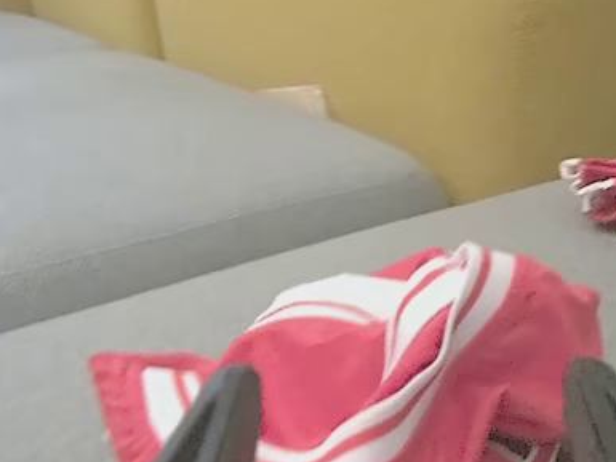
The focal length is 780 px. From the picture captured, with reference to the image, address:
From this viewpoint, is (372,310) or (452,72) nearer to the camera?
(372,310)

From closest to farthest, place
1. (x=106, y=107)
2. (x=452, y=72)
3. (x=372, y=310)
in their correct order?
1. (x=372, y=310)
2. (x=452, y=72)
3. (x=106, y=107)

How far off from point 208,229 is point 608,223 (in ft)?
1.200

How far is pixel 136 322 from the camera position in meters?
0.464

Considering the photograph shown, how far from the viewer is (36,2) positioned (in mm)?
2692

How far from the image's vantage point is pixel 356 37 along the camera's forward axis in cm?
104.3

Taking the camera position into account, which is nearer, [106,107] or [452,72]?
[452,72]

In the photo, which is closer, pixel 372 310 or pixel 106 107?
pixel 372 310

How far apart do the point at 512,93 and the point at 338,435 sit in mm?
687

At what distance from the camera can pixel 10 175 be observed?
32.53 inches

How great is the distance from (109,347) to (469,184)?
0.553 meters

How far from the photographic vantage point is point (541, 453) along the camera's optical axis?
0.235m

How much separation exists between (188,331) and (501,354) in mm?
244

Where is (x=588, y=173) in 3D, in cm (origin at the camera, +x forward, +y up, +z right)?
(52.6, 4.0, 19.2)

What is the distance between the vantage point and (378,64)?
3.299ft

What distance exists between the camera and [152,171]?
0.814 meters

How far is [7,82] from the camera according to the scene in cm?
128.2

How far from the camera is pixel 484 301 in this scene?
0.742ft

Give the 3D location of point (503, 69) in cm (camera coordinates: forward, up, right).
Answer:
(81.9, 16.9, 20.4)

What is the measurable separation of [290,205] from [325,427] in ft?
1.785

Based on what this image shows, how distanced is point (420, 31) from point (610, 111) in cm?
23.5

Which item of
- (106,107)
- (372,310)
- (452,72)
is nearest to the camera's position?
(372,310)

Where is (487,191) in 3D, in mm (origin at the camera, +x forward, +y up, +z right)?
(874, 45, 202)
